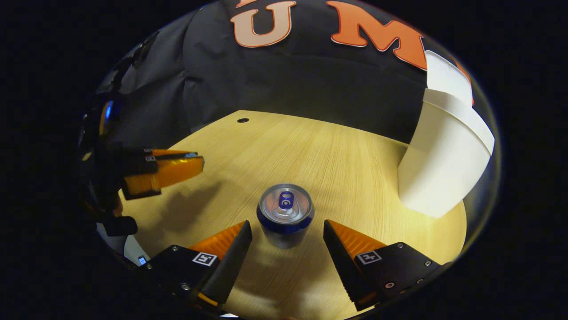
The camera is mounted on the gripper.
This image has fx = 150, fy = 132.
Which is farther out, pixel x=191, y=101 or pixel x=301, y=253? -> Pixel x=191, y=101.
Which is farther out, pixel x=367, y=222 or pixel x=325, y=84? -> Pixel x=325, y=84.
Which is farther out, pixel x=180, y=121 or pixel x=342, y=148? -> Pixel x=180, y=121.
How far is pixel x=196, y=82 from me, looking through this camera, in cm? -> 44.6 cm.
how far between pixel x=342, y=148 and pixel x=301, y=253
I need it in cm. -> 32.3 cm.
